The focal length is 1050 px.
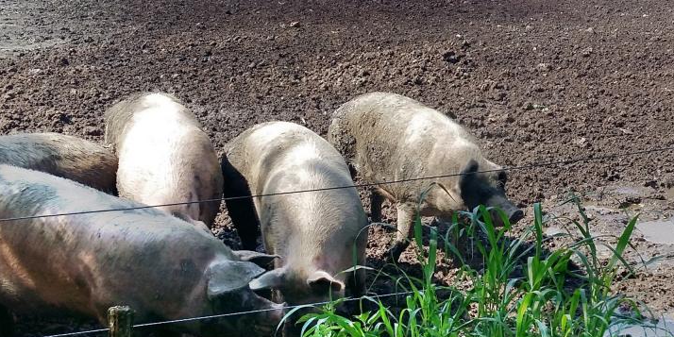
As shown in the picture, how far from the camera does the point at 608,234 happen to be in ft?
21.7

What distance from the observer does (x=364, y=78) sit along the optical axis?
10112mm

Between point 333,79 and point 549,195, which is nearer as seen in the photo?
point 549,195

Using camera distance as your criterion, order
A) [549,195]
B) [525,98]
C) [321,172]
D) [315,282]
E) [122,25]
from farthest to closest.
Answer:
1. [122,25]
2. [525,98]
3. [549,195]
4. [321,172]
5. [315,282]

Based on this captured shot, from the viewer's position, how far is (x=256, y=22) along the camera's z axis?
499 inches

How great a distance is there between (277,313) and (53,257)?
124cm

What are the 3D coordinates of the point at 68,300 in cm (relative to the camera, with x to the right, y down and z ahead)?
(-133, 66, 524)

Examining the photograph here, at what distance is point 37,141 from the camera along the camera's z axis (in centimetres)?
653

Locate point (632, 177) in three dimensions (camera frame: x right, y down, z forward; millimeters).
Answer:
(2238, 71, 7859)

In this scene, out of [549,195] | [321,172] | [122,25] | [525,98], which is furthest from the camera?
[122,25]

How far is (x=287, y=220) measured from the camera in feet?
18.5

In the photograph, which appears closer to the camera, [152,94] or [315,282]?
[315,282]

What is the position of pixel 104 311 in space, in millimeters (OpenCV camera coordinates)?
(-1111, 681, 5025)

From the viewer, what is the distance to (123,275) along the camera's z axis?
498 centimetres

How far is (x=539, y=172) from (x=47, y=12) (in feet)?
27.8

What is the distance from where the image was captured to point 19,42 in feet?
40.5

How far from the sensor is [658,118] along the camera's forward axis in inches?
365

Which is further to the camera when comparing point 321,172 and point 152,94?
point 152,94

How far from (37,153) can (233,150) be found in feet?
4.18

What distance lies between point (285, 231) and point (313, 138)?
1.22 metres

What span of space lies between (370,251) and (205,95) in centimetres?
341

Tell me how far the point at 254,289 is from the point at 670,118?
18.6 ft

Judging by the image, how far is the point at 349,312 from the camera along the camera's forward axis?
524 cm
